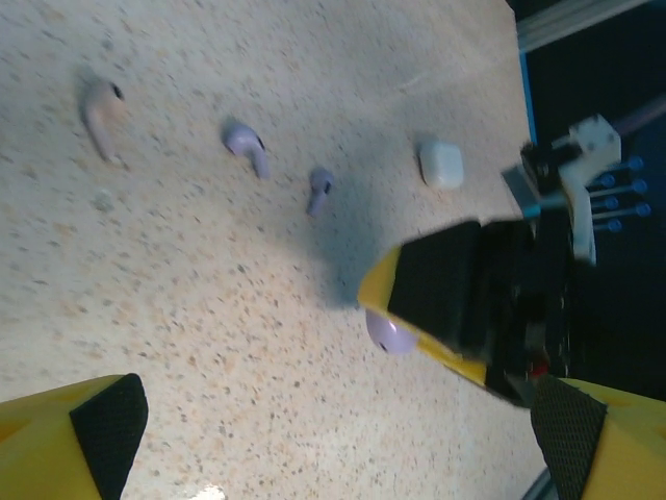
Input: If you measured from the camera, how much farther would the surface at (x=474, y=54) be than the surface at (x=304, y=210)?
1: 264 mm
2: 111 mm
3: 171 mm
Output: 1
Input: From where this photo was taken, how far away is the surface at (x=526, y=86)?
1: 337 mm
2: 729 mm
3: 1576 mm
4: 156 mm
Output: 2
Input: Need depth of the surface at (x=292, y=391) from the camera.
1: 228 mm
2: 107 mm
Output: 1
